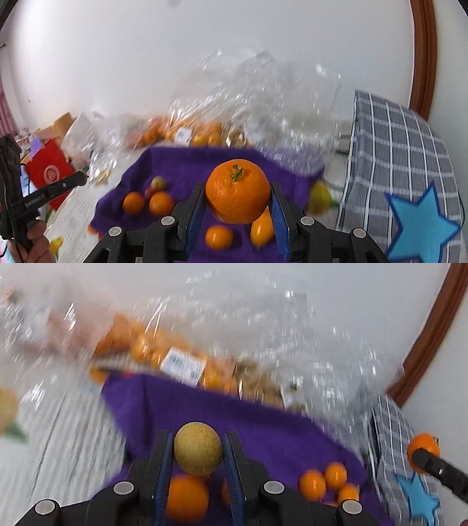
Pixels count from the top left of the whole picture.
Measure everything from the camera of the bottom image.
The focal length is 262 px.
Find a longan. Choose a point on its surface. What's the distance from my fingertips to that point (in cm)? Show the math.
Where the fingertips would meet: at (197, 440), depth: about 13.1 cm
Longan: at (198, 448), depth: about 11.1 cm
Forward = object depth - fingertip depth = 11.1 - 13.1 = -2.0 cm
Right of the fingertips: about 0.1 cm
Down from the fingertips: about -0.2 cm
Straight-line distance = sqrt(forward^2 + right^2 + down^2) = sqrt((-2.0)^2 + 0.1^2 + (-0.2)^2) = 2.0 cm
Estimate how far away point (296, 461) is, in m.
0.320
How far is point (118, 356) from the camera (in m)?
0.374
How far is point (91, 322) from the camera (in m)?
0.321
